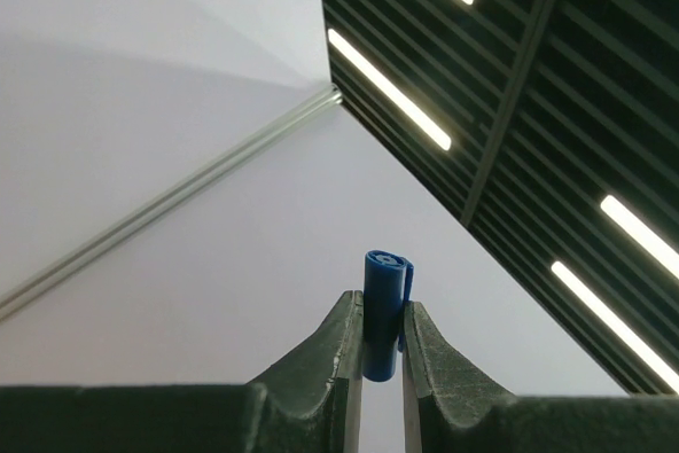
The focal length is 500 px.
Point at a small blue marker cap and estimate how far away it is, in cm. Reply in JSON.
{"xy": [389, 271], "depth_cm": 13.5}
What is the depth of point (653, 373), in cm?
249.0
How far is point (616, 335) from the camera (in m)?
2.565
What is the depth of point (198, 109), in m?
0.855
